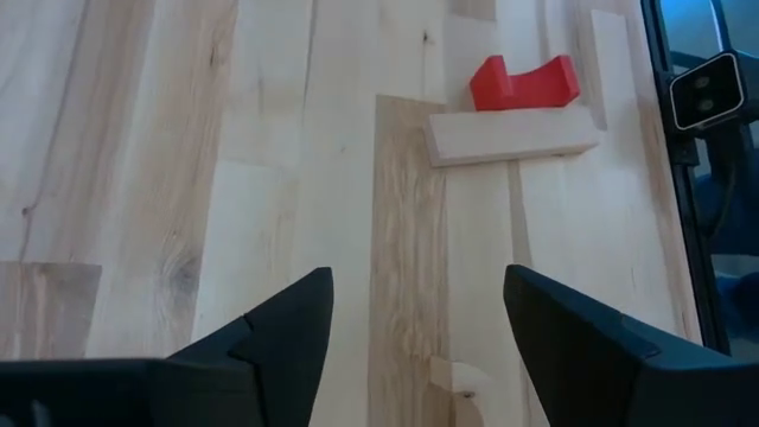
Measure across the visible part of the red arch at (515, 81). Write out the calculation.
Real span ≈ 6.8 cm
Edges: (469, 84), (576, 78)
Span in pixels = √((576 − 469)² + (84 − 78)²) = 107 px
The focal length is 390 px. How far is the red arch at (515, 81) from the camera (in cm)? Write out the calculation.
Depth = focal length × real span / span in pixels = 390 × 6.8 / 107 = 24.8 cm
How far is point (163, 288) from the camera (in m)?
0.19
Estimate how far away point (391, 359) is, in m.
0.21
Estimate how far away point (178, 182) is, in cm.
20.0
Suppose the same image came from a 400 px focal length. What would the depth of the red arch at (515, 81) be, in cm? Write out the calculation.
Depth = focal length × real span / span in pixels = 400 × 6.8 / 107 = 25.4 cm
